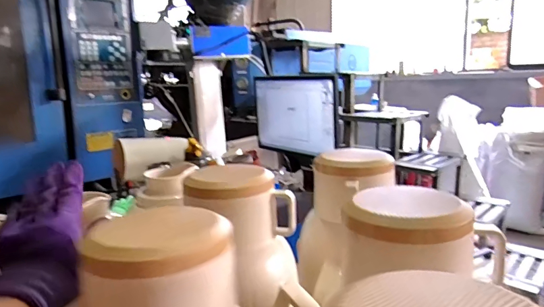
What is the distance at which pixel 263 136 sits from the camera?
1.566 metres

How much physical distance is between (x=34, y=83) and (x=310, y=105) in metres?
1.034

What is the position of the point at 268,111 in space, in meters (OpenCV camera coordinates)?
(-0.013, -0.160, 1.515)

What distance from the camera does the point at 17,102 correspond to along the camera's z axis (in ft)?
4.816

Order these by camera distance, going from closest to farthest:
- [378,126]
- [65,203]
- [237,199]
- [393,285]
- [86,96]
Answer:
[393,285], [65,203], [237,199], [86,96], [378,126]

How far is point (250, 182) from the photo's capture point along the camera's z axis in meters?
0.433

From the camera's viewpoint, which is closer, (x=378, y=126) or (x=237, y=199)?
(x=237, y=199)

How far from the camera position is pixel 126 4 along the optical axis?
1.705m

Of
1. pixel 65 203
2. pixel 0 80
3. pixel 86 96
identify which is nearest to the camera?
pixel 65 203

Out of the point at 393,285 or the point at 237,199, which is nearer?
the point at 393,285

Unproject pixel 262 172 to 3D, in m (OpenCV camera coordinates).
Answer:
(-0.011, 0.022, 0.456)

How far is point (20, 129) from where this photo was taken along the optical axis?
1.490m

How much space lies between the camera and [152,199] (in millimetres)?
593

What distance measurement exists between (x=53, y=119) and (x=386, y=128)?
2022mm

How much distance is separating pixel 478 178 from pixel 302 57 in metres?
1.427

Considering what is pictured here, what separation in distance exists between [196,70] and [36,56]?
0.587 meters

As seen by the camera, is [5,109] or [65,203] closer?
[65,203]

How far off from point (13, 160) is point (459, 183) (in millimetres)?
2335

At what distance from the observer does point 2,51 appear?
1.404 m

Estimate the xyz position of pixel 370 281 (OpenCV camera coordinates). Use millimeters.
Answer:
(55, 71, 217)

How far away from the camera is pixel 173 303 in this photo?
24.9cm

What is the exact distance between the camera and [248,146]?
2.136 metres

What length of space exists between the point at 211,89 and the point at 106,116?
1.525 feet
